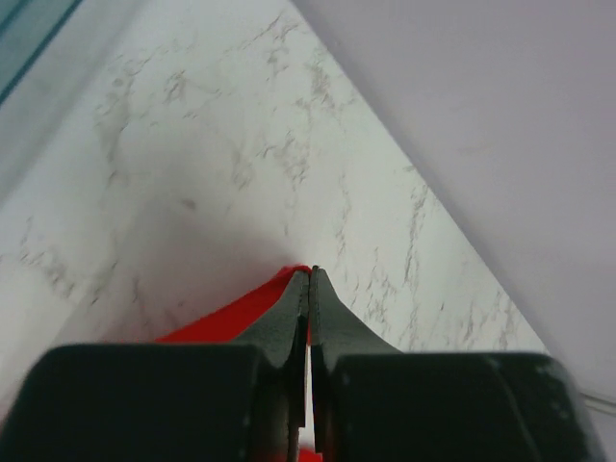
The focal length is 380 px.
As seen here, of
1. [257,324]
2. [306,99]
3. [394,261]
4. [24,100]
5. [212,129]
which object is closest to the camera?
[257,324]

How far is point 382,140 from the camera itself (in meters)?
0.349

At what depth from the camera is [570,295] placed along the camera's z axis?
0.463 m

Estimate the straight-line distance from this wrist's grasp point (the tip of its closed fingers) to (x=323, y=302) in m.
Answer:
0.042

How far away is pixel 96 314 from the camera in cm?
20.5

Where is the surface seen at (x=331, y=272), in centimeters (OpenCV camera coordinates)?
(1.5, 3.3, 31.2)

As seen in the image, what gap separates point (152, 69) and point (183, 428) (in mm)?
236

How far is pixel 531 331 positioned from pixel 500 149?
387mm

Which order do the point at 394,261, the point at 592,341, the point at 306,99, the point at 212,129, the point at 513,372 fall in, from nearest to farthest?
the point at 513,372 < the point at 212,129 < the point at 306,99 < the point at 394,261 < the point at 592,341

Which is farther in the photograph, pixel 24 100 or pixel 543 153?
pixel 543 153

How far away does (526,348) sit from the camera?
1.860ft

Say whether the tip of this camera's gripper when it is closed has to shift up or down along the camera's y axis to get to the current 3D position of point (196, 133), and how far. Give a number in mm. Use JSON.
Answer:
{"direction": "up", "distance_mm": 82}

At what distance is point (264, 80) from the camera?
10.55 inches

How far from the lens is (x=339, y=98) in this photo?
1.028 feet

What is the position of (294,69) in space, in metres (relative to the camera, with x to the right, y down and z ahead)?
(-0.015, -0.123, 0.284)

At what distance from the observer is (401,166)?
1.206ft

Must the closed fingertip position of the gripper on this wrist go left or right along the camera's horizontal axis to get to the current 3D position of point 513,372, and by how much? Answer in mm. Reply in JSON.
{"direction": "right", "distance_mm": 19}

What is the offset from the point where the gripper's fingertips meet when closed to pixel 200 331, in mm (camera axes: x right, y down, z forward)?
(-68, 43, 84)

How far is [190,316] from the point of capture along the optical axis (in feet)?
0.780

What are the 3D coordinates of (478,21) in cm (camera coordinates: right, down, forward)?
(10.6, -13.5, 23.8)

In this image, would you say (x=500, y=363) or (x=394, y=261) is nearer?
(x=500, y=363)

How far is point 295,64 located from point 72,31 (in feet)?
0.476

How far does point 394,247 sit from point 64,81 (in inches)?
11.14

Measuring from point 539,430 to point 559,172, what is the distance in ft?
1.131

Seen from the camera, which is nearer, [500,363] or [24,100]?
[500,363]

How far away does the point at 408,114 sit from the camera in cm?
33.5

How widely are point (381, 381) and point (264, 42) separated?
11.07 inches
